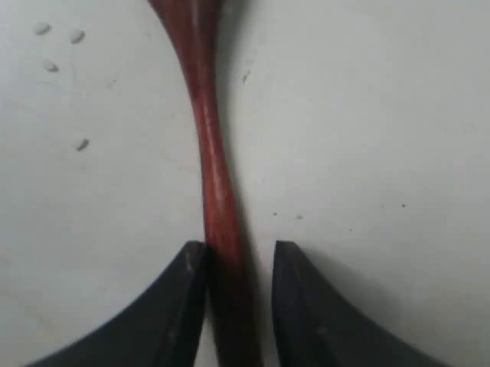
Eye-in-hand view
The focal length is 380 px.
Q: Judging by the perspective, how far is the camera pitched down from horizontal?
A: about 80°
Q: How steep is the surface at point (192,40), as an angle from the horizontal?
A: about 8°
